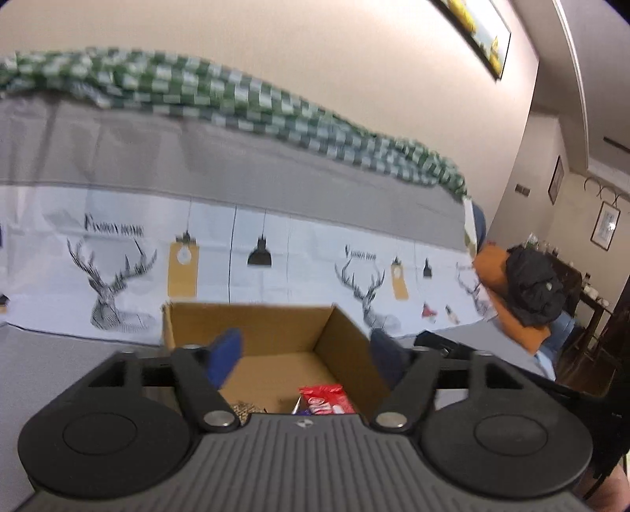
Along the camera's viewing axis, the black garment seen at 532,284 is 98.6 centimetres out.
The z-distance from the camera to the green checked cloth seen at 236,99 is 54.8 centimetres.
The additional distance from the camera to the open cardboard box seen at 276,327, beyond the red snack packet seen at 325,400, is 9.2 centimetres.
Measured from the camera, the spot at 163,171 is 50.1 centimetres away.
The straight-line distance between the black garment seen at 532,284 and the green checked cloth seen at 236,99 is 128.4 centimetres.
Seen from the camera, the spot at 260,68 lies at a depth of 66.6 centimetres.
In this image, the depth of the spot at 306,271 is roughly 70.0 centimetres.
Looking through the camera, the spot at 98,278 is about 45.5 centimetres away.
